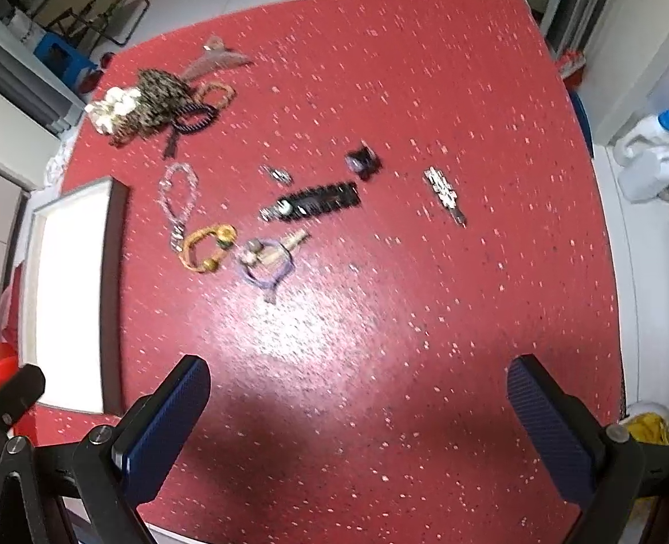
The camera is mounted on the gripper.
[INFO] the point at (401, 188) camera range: 337mm.
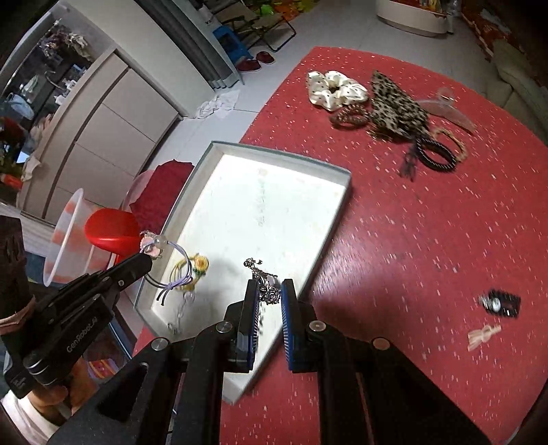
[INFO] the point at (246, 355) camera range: 71mm.
